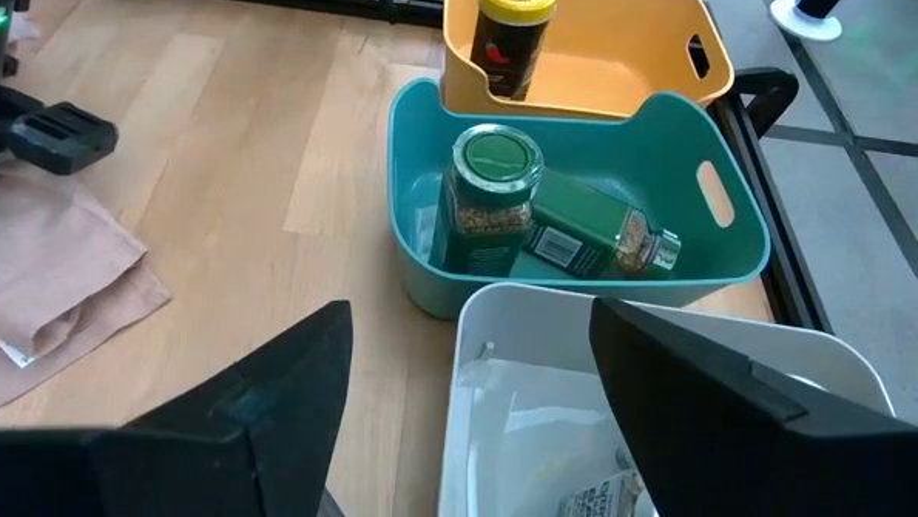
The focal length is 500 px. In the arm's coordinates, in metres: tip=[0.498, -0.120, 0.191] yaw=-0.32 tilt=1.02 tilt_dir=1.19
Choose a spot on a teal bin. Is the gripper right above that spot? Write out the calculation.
Teal bin: pixel (741, 239)
Where the gripper would land: (403, 492)
Gap right in the picture: about 0.184 m
Gap up in the picture: about 0.120 m
Picture right, in the arm's axes = (cos(yaw), sin(yaw)) = (cos(-0.32), sin(-0.32)) = (0.949, -0.315)
Picture up, in the arm's axes = (-sin(yaw), cos(yaw)) = (0.315, 0.949)
Move = gap right * picture right + gap up * picture up = 0.184 * (0.949, -0.315) + 0.120 * (0.315, 0.949) = (0.212, 0.056) m
Target = tip + move = (0.498, -0.120) + (0.212, 0.056) = (0.710, -0.064) m
Length of the move = sqrt(0.212^2 + 0.056^2) = 0.219 m
Lined up (within 0.02 m)? 0.219 >= 0.02, so no
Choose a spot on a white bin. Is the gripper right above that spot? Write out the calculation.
White bin: pixel (844, 369)
Where the gripper would land: (403, 492)
Gap right in the picture: about 0.201 m
Gap up in the picture: about 0.041 m
Picture right, in the arm's axes = (cos(yaw), sin(yaw)) = (cos(-0.32), sin(-0.32)) = (0.949, -0.315)
Picture up, in the arm's axes = (-sin(yaw), cos(yaw)) = (0.315, 0.949)
Move = gap right * picture right + gap up * picture up = 0.201 * (0.949, -0.315) + 0.041 * (0.315, 0.949) = (0.204, -0.024) m
Target = tip + move = (0.498, -0.120) + (0.204, -0.024) = (0.702, -0.144) m
Length of the move = sqrt(0.204^2 + (-0.024)^2) = 0.205 m
Lined up (within 0.02 m)? 0.205 >= 0.02, so no
